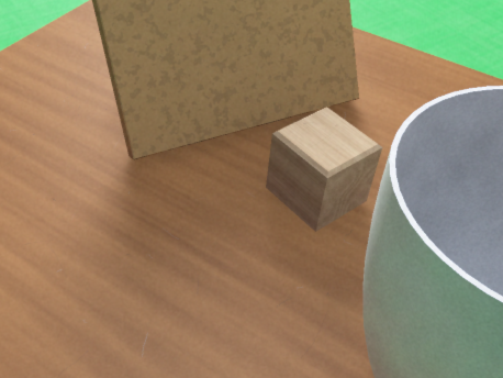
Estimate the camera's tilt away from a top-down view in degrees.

45 degrees

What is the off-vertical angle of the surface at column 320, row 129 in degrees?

90 degrees

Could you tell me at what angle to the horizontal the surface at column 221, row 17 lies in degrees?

61 degrees

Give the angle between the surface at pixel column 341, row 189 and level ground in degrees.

90 degrees

